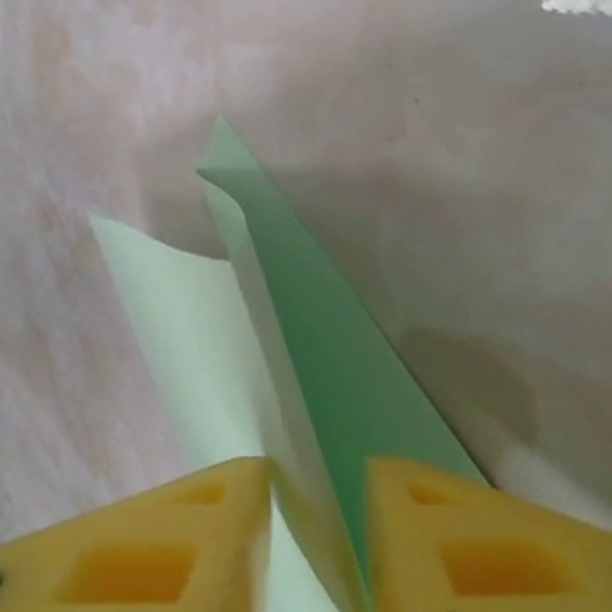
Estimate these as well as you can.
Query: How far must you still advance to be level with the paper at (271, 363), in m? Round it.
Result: 0.04 m
